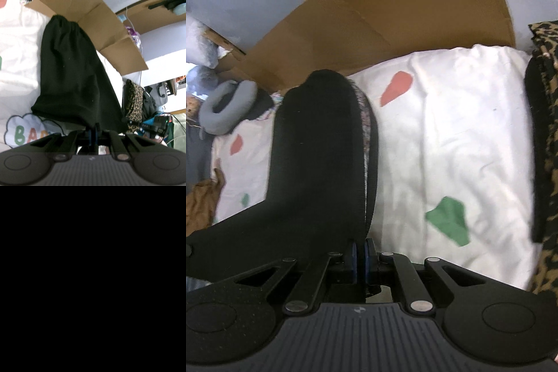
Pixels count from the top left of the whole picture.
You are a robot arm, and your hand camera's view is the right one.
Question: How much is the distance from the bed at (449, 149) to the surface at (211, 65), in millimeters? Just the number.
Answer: 846

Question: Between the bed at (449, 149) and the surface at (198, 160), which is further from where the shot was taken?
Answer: surface at (198, 160)

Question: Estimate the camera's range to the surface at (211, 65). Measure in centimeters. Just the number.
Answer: 52.4

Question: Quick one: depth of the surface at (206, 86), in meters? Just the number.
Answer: 0.630

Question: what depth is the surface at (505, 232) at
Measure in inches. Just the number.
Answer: 6.4

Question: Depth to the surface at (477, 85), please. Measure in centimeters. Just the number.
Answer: 23.2

